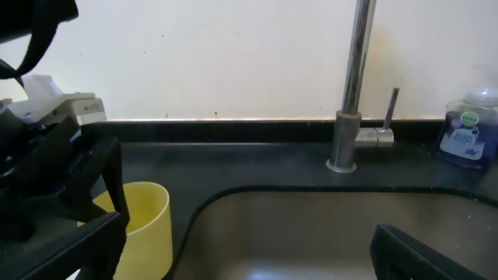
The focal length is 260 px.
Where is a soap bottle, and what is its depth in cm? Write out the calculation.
Position in the image: (469, 127)
Edges: (464, 167), (475, 91)
Span in the image = √((475 - 464)² + (167 - 91)²) = 77 px
Real span ≈ 12.7 cm
Depth = focal length × real span / span in the image = 260 × 12.7 / 77 = 42.9 cm
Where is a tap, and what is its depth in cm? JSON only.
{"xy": [352, 92], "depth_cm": 38.6}
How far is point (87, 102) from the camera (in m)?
0.240
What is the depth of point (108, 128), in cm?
52.8
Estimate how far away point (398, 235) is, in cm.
8.3
